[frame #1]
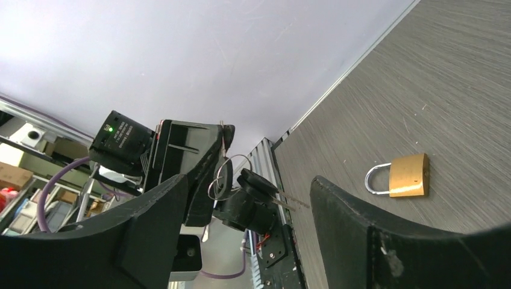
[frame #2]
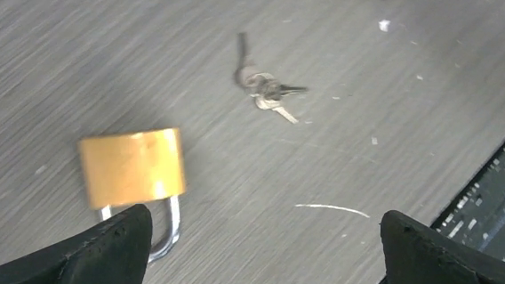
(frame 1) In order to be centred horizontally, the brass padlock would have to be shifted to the left.
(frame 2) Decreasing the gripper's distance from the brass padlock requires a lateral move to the left.
